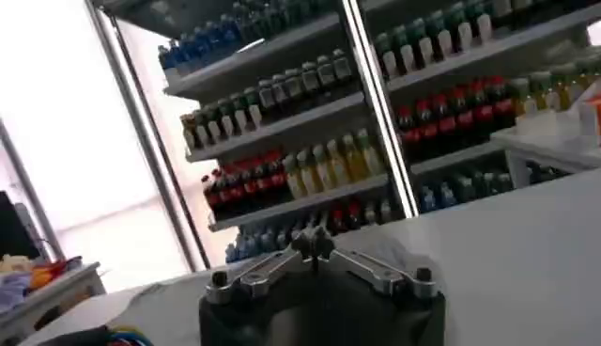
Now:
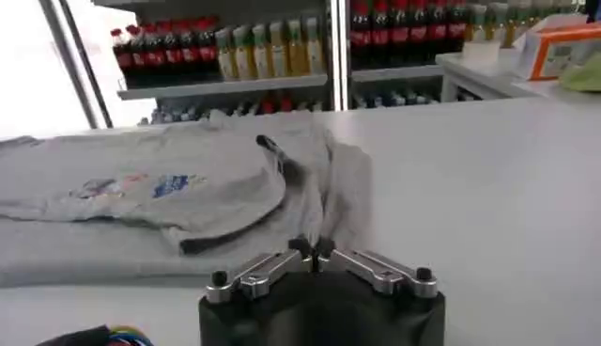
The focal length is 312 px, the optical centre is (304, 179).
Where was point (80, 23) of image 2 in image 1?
[177, 174]
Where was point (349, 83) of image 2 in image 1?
[410, 176]
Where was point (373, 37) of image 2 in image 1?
[422, 132]
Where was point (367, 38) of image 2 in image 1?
[416, 133]
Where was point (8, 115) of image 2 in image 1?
[126, 258]
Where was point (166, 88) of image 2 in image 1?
[247, 215]
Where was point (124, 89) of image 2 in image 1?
[213, 223]
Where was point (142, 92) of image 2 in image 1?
[228, 222]
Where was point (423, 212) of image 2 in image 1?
[515, 324]
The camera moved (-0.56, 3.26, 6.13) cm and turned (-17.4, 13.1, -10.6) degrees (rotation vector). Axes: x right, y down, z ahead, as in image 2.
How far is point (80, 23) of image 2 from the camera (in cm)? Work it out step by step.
Match in image 1: (177, 174)
Lens distortion: small
Corrected for the turn = (177, 174) rotated by (17.4, -13.1, 10.6) degrees = (84, 31)
Parallax in y = 31 - 23 = 8 px, too small to triangulate
Estimated depth ≈ 178.3 cm
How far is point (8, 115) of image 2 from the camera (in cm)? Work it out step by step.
Match in image 1: (126, 258)
Lens distortion: small
Corrected for the turn = (126, 258) rotated by (17.4, -13.1, 10.6) degrees = (14, 120)
Parallax in x = 14 - 8 = 6 px, too small to triangulate
Estimated depth ≈ 209.5 cm
